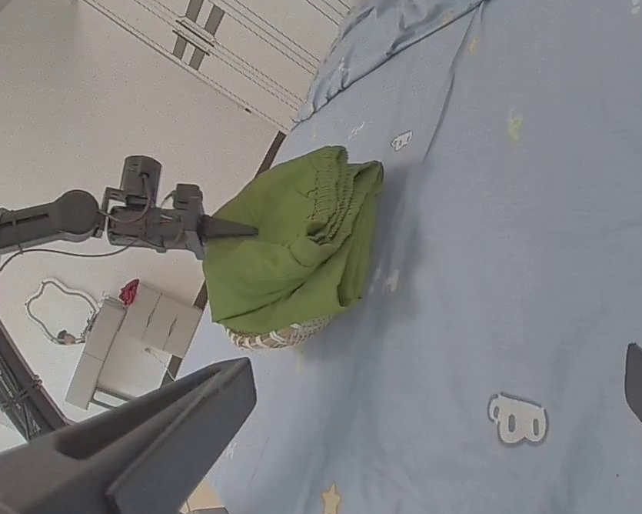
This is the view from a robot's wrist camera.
### Point <619, 153> is how far from the camera? A rough figure will do.
Approximately 249 millimeters.

### Please tell me the depth of point <197, 171> as seen from the camera. A rough figure will do.
Approximately 3004 millimeters.

### Say the depth of point <69, 148>. A rough figure will do.
Approximately 2841 millimeters.

### For this image, is the camera closer to point <444, 95> or not, when compared with point <618, 348>? Write 1 for yes and 0 for no.
0

### Could you check which is nearer to the camera, point <532, 166> or point <560, 238>?
Point <560, 238>.

### Roughly how far is point <618, 348> from point <69, 148> in the actual scene? A rough figure will do.
Approximately 3473 millimeters.

